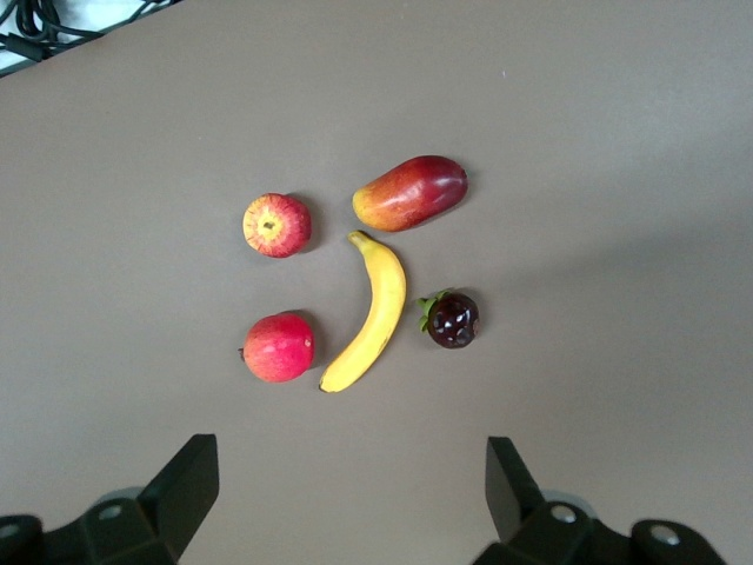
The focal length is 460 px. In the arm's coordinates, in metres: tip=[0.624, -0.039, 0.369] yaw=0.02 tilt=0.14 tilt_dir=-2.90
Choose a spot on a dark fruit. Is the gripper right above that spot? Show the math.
Dark fruit: at (451, 312)
Where the gripper would land: (415, 301)
Gap right in the picture ≈ 0.041 m
Gap up in the picture ≈ -0.005 m
Picture right, in the arm's axes = (cos(yaw), sin(yaw)) = (cos(0.02), sin(0.02)) = (1.000, 0.020)
Picture up, in the arm's axes = (-sin(yaw), cos(yaw)) = (-0.020, 1.000)
Move = gap right × picture right + gap up × picture up = 0.041 × (1.000, 0.020) + (-0.005) × (-0.020, 1.000) = (0.041, -0.004) m
Target = tip + move = (0.624, -0.039) + (0.041, -0.004) = (0.665, -0.043) m
Distance to move = √(0.041² + (-0.004)²) = 0.041 m
Lined up (within 0.02 m)? 0.041 ≥ 0.02, so no
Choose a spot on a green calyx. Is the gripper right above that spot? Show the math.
Green calyx: at (425, 303)
Where the gripper would land: (415, 301)
Gap right in the picture ≈ 0.012 m
Gap up in the picture ≈ 0.000 m
Picture right, in the arm's axes = (cos(yaw), sin(yaw)) = (cos(0.02), sin(0.02)) = (1.000, 0.020)
Picture up, in the arm's axes = (-sin(yaw), cos(yaw)) = (-0.020, 1.000)
Move = gap right × picture right + gap up × picture up = 0.012 × (1.000, 0.020) + 0.000 × (-0.020, 1.000) = (0.012, 0.000) m
Target = tip + move = (0.624, -0.039) + (0.012, 0.000) = (0.636, -0.039) m
Distance to move = √(0.012² + 0.000²) = 0.012 m
Lined up (within 0.02 m)? 0.012 < 0.02, so yes
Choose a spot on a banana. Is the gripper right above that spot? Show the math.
Banana: at (385, 271)
Where the gripper would land: (415, 301)
Gap right in the picture ≈ -0.030 m
Gap up in the picture ≈ 0.039 m
Picture right, in the arm's axes = (cos(yaw), sin(yaw)) = (cos(0.02), sin(0.02)) = (1.000, 0.020)
Picture up, in the arm's axes = (-sin(yaw), cos(yaw)) = (-0.020, 1.000)
Move = gap right × picture right + gap up × picture up = -0.030 × (1.000, 0.020) + 0.039 × (-0.020, 1.000) = (-0.031, 0.038) m
Target = tip + move = (0.624, -0.039) + (-0.031, 0.038) = (0.593, -0.001) m
Distance to move = √((-0.031)² + 0.038²) = 0.049 m
Lined up (within 0.02 m)? 0.049 ≥ 0.02, so no
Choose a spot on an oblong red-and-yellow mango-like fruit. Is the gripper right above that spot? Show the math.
Oblong red-and-yellow mango-like fruit: at (425, 185)
Where the gripper would land: (415, 301)
Gap right in the picture ≈ 0.016 m
Gap up in the picture ≈ 0.127 m
Picture right, in the arm's axes = (cos(yaw), sin(yaw)) = (cos(0.02), sin(0.02)) = (1.000, 0.020)
Picture up, in the arm's axes = (-sin(yaw), cos(yaw)) = (-0.020, 1.000)
Move = gap right × picture right + gap up × picture up = 0.016 × (1.000, 0.020) + 0.127 × (-0.020, 1.000) = (0.013, 0.127) m
Target = tip + move = (0.624, -0.039) + (0.013, 0.127) = (0.637, 0.088) m
Distance to move = √(0.013² + 0.127²) = 0.128 m
Lined up (within 0.02 m)? 0.128 ≥ 0.02, so no
